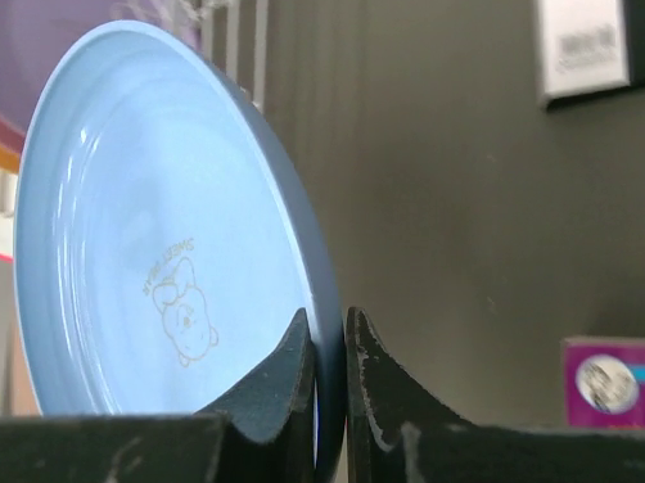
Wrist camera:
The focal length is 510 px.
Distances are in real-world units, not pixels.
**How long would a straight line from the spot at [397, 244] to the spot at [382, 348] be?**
Approximately 8.8 inches.

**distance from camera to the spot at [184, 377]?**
Approximately 7.8 inches.

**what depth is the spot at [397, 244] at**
Approximately 13.0 inches.

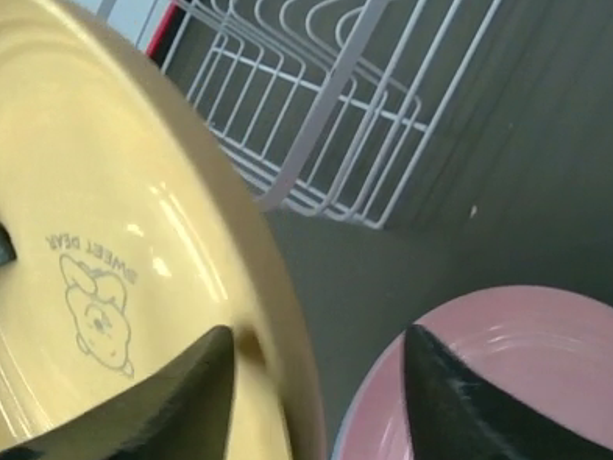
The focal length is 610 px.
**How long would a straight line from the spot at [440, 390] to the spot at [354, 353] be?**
Approximately 10.6 inches.

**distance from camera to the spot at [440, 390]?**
Approximately 3.9 inches.

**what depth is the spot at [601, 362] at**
Approximately 9.5 inches.

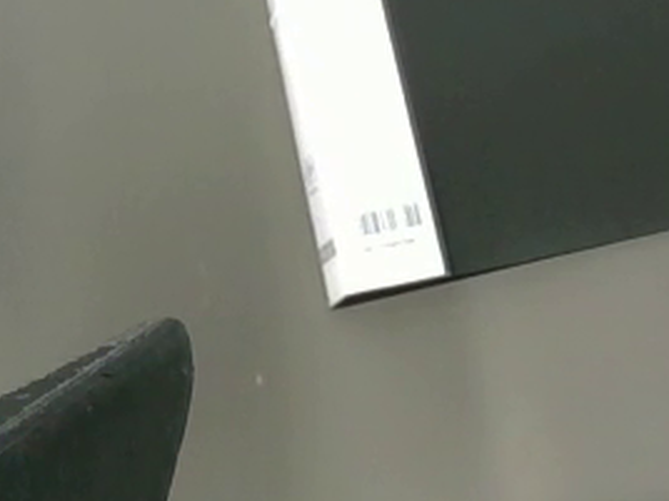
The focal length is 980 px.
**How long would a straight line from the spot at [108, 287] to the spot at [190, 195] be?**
Approximately 1.8 inches.

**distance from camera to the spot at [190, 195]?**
Approximately 15.5 inches.

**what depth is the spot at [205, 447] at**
Approximately 14.7 inches.

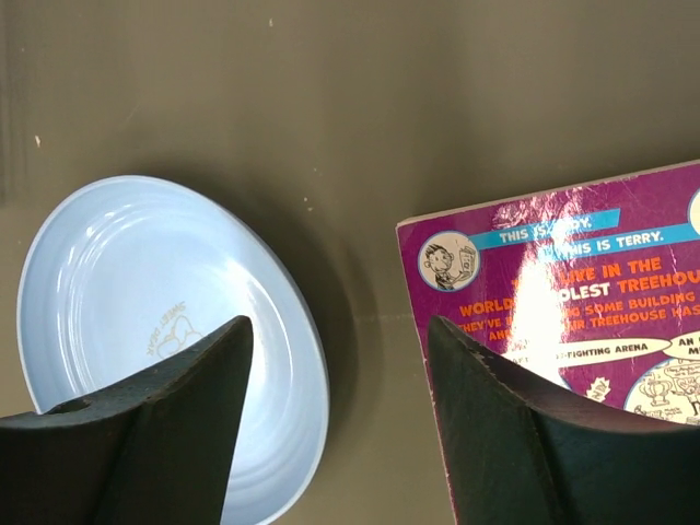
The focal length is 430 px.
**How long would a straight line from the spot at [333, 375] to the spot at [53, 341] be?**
Approximately 6.9 inches.

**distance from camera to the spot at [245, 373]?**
Approximately 5.4 inches.

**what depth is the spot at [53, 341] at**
Approximately 10.1 inches.

